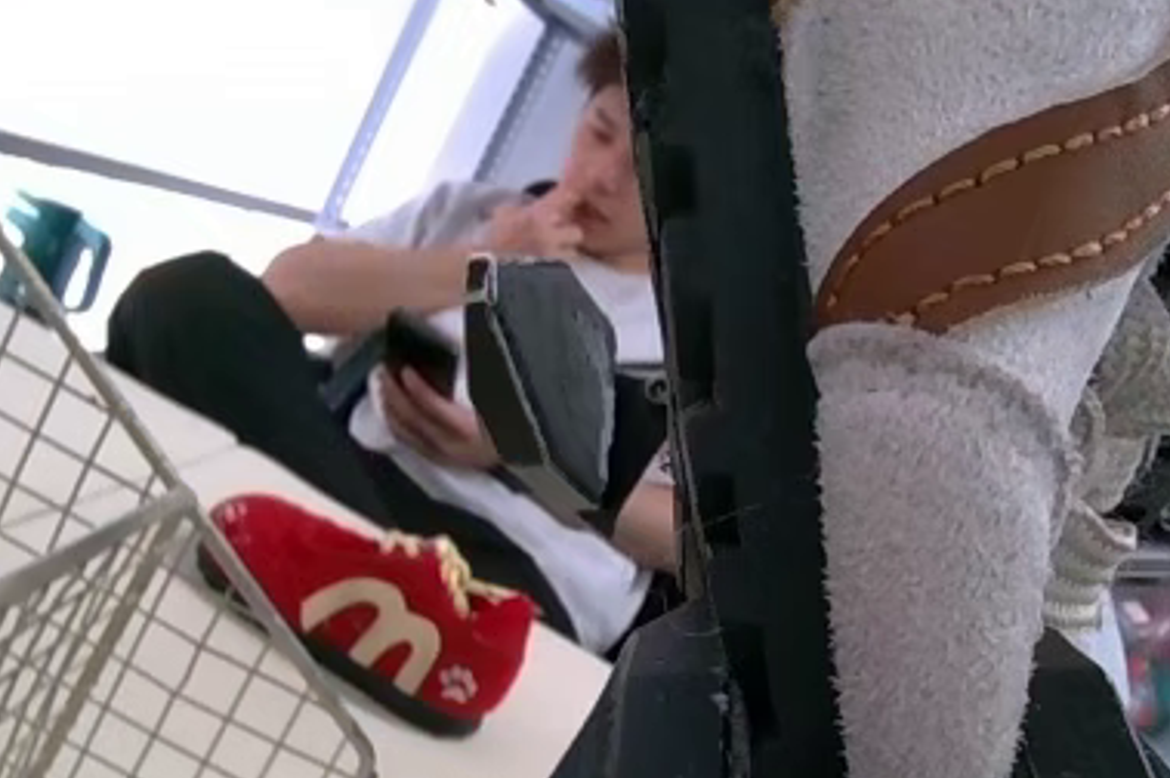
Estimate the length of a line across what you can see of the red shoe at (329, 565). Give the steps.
Real size: about 14.9 cm
Edges: (230, 500), (510, 686)
Size in pixels = sqrt((510 - 230)^2 + (686 - 500)^2) = 336 px
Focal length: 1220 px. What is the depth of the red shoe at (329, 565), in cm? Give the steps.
Depth = focal length * real size / size in pixels = 1220 * 14.9 / 336 = 54.1 cm
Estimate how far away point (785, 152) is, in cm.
8.2
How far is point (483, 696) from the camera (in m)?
0.545
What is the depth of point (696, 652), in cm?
7.7
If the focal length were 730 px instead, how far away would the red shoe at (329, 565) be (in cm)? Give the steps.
Depth = focal length * real size / size in pixels = 730 * 14.9 / 336 = 32.4 cm
